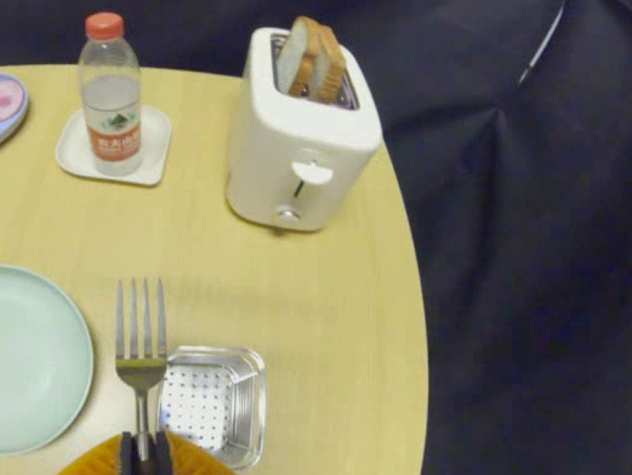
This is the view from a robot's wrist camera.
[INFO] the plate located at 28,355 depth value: 0.266 metres
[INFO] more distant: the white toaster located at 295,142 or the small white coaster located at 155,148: The small white coaster
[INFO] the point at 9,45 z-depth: 0.480 metres
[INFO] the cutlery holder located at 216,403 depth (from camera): 0.314 metres
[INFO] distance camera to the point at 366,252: 0.488 metres
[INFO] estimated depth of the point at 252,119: 0.325 metres
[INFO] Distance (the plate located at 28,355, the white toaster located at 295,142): 0.325 metres
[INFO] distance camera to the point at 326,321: 0.412 metres
